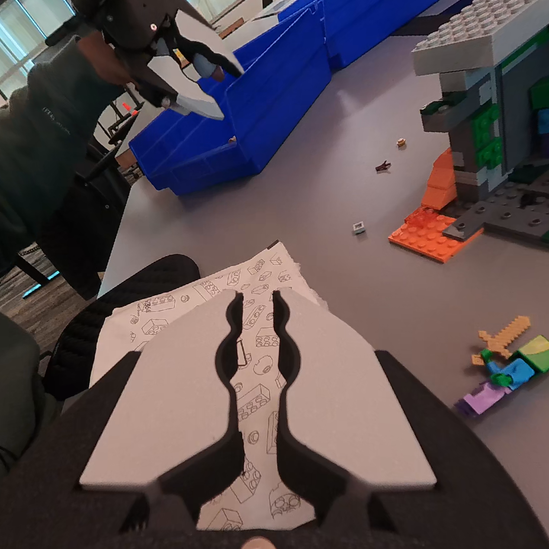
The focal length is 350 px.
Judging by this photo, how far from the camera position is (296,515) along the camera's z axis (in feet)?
0.44

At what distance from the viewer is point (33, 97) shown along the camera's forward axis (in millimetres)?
424

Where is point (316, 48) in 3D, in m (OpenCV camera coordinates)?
(0.060, -0.330, 0.574)

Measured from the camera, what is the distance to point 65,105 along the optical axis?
43.3 cm

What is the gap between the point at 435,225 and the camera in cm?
24.0

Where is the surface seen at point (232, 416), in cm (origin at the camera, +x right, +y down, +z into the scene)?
(-0.9, 3.2, 7.2)

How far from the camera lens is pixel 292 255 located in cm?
30.2

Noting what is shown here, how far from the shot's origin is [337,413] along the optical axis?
2.91 inches

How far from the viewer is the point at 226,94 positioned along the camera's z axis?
1.365ft

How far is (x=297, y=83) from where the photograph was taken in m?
0.54

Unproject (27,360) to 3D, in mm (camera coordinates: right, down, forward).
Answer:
(-235, 83, 311)

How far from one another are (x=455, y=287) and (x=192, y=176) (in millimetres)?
412

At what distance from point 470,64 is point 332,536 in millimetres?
214

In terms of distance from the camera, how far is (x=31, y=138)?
1.419ft
